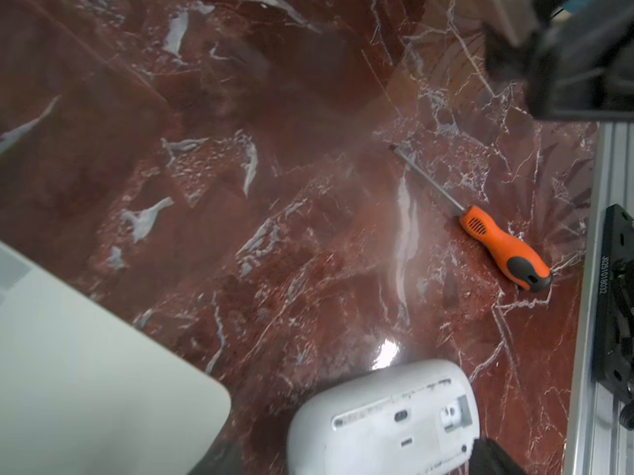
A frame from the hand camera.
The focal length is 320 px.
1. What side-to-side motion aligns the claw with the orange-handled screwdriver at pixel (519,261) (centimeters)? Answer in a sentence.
I'd say 12.4cm to the right.
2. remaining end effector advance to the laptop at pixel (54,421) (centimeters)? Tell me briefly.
The laptop at pixel (54,421): 2.0cm.
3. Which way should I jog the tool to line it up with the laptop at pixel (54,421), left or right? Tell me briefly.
Left, judging by the image.
